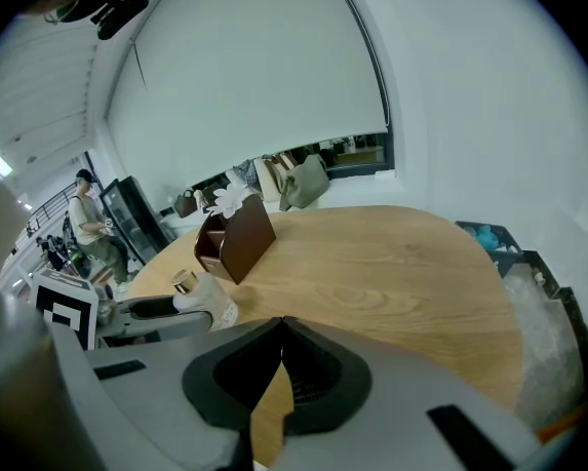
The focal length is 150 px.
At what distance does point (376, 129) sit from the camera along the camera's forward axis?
63.0cm

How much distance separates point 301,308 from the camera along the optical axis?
0.21 meters

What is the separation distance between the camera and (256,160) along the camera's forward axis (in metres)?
0.75

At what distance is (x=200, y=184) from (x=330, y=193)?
1218mm

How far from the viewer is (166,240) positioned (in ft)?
4.75

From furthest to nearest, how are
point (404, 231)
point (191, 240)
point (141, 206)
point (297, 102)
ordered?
point (141, 206)
point (297, 102)
point (191, 240)
point (404, 231)

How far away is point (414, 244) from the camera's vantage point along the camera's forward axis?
248 mm

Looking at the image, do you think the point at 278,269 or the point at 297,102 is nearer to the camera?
the point at 278,269

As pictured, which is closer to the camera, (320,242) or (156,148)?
(320,242)

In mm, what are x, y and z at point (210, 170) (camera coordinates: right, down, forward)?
(-665, -526, 1107)

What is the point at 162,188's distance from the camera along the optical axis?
1492 millimetres

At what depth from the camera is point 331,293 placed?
220 mm

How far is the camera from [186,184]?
1301mm

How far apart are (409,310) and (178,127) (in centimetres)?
168.8

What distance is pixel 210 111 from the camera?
80.9 centimetres

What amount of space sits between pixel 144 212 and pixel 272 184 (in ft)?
4.78

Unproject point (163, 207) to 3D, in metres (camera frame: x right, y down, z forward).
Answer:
(-1.797, -0.392, 1.739)

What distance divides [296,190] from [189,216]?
123.4 cm

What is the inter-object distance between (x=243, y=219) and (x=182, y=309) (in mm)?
184

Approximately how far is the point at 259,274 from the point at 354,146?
39.77 inches

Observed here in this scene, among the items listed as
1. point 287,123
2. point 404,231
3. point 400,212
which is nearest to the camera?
point 404,231

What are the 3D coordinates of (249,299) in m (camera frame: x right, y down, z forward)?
(-0.075, 0.109, 0.248)

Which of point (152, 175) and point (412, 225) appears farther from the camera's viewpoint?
point (152, 175)
